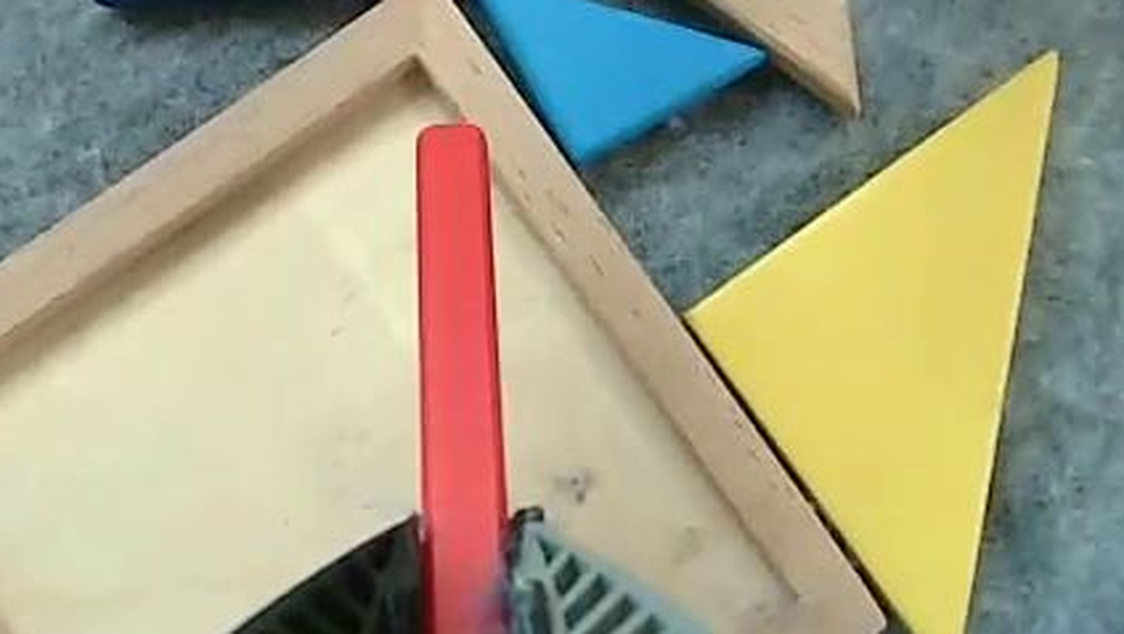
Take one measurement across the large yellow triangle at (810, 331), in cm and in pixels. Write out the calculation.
True span: about 4.8 cm
Edges: (693, 312), (1009, 365)
Span in the image = sqrt((1009 - 693)^2 + (365 - 312)^2) = 320 px
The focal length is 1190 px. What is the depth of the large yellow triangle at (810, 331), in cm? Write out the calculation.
Distance = focal length * true span / span in the image = 1190 * 4.8 / 320 = 17.9 cm
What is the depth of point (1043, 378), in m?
0.189
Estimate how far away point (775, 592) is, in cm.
18.3
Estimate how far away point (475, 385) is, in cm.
13.3
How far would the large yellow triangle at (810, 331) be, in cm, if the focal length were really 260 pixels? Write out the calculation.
Distance = focal length * true span / span in the image = 260 * 4.8 / 320 = 3.9 cm
